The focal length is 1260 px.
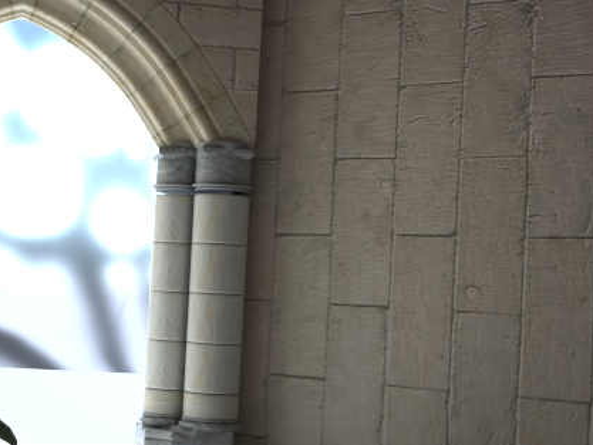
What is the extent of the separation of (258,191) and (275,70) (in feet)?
1.93

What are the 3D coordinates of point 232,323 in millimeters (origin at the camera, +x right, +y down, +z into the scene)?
(-297, 468, 5818)

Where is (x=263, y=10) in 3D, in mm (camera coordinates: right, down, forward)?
(-164, -1028, 6206)

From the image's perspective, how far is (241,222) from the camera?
5.87 metres

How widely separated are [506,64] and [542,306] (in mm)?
1050

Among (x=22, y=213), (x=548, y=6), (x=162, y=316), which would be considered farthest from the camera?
(x=22, y=213)

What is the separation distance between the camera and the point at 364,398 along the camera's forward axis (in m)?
5.74

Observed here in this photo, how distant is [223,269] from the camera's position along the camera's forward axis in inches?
229

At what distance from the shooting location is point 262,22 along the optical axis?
20.4 ft

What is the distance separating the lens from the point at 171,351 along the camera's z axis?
5896mm

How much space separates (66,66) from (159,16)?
6.22 ft

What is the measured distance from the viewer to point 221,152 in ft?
19.1

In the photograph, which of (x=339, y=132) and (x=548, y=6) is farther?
(x=339, y=132)

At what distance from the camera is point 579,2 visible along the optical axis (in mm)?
5399

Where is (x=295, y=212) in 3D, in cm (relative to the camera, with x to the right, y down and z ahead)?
(-1, -5, 602)

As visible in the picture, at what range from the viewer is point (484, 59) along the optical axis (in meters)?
5.59

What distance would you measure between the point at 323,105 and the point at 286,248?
27.2 inches

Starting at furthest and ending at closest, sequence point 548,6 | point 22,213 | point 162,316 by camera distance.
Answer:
point 22,213 → point 162,316 → point 548,6

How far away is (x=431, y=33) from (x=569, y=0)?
0.63 m

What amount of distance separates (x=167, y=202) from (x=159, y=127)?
0.36m

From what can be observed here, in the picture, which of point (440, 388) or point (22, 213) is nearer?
point (440, 388)

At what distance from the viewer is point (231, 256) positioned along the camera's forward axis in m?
5.83

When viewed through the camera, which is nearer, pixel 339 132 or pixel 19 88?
pixel 339 132
